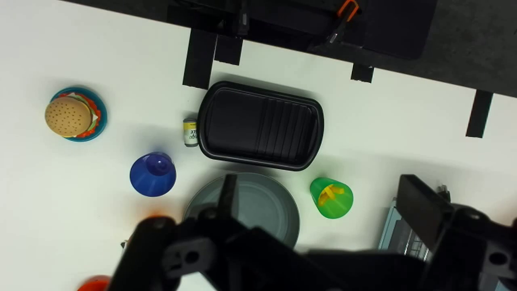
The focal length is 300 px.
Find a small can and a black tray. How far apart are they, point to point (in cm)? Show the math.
Small can: pixel (189, 121), depth: about 57.7 cm
Black tray: pixel (261, 124), depth: about 62.0 cm
Difference in the image plane: about 14.0 cm
Depth difference = 62.0 - 57.7 = 4.3 cm
Total distance = sqrt(difference in the image plane^2 + depth difference^2) = sqrt(14.0^2 + 4.3^2) = 14.6 cm
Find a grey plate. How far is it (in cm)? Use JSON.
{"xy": [264, 209], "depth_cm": 65.5}
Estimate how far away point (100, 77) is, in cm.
55.2
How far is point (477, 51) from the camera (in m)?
1.52
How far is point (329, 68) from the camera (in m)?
0.62
